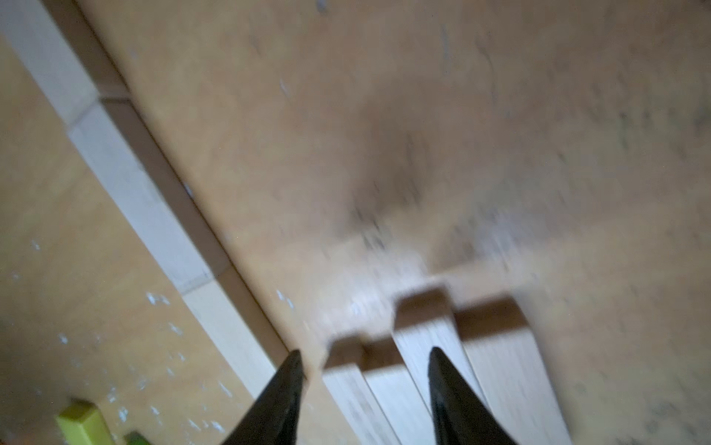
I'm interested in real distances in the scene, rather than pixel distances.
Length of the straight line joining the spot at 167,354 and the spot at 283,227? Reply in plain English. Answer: The estimated distance from the spot at 283,227 to the spot at 167,354 is 14.2 centimetres.
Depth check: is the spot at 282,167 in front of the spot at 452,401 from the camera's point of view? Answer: No
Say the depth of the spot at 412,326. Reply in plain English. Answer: From the viewpoint of this photo, the spot at 412,326 is 11.4 centimetres away.
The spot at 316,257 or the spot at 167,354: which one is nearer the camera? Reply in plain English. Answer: The nearer to the camera, of the spot at 316,257 and the spot at 167,354, is the spot at 316,257.
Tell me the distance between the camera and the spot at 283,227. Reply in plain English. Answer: The spot at 283,227 lies at roughly 12.4 centimetres from the camera.
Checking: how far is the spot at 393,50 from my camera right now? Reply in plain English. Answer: From the lens, the spot at 393,50 is about 9.1 centimetres away.
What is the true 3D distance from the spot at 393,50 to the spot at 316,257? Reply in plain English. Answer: The segment joining the spot at 393,50 and the spot at 316,257 has a length of 9.0 centimetres.
